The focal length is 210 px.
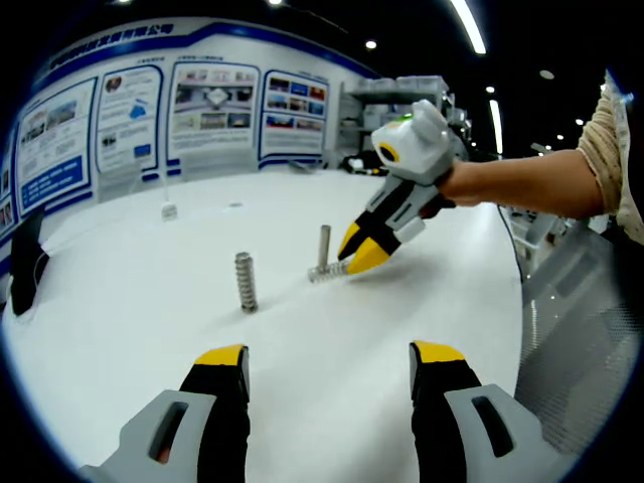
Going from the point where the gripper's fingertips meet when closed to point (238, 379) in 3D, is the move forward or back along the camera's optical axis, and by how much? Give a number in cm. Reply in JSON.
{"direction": "back", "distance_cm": 4.4}

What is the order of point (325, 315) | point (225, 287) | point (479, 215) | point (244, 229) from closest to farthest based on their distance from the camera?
1. point (325, 315)
2. point (225, 287)
3. point (244, 229)
4. point (479, 215)

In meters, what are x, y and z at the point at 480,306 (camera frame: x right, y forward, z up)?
(0.191, 0.204, -0.073)

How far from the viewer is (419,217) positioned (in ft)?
0.645

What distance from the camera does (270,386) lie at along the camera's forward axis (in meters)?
0.120

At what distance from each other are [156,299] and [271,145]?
2.363 meters

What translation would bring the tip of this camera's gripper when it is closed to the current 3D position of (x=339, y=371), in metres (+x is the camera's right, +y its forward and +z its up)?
(0.007, 0.021, -0.033)

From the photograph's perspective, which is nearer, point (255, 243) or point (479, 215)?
point (255, 243)

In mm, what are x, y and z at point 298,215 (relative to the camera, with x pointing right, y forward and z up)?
(-56, 444, 65)

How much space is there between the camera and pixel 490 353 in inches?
5.49

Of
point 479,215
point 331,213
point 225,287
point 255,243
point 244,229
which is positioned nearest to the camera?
point 225,287

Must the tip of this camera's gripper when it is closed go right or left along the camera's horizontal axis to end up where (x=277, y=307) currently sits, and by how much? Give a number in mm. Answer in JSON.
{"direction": "left", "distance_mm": 49}

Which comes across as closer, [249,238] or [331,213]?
[249,238]

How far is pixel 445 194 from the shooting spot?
199mm

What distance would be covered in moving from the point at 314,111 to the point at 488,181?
272.0cm

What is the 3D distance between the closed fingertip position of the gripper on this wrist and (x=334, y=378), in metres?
0.038

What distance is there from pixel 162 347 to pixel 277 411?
10.9cm

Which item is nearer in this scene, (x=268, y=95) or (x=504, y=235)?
(x=504, y=235)

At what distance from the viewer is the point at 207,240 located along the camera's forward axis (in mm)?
304

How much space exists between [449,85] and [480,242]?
16.194 ft

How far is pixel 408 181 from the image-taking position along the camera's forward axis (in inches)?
8.82

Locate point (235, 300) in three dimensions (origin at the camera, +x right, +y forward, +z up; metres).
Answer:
(-0.089, 0.196, -0.054)

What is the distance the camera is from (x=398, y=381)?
0.419 ft

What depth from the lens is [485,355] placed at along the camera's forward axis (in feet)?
0.454

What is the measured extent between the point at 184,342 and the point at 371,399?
0.152 metres

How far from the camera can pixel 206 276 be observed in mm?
224

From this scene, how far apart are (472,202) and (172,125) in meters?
2.201
